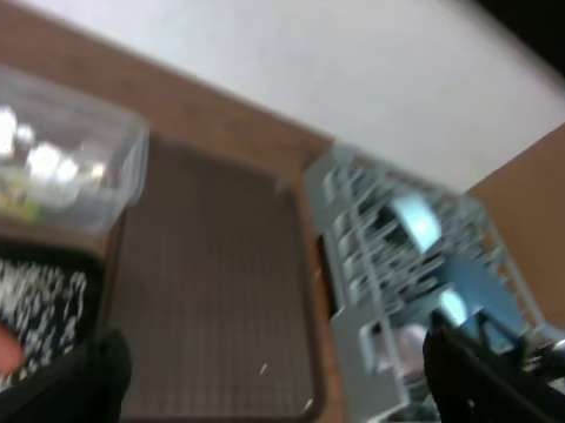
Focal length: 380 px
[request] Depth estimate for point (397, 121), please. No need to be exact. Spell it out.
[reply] Ninety-two centimetres.
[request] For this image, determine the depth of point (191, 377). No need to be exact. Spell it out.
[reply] Forty-three centimetres.
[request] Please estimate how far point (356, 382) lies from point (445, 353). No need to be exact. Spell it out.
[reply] Forty-eight centimetres.
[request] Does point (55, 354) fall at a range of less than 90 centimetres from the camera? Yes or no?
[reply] Yes.
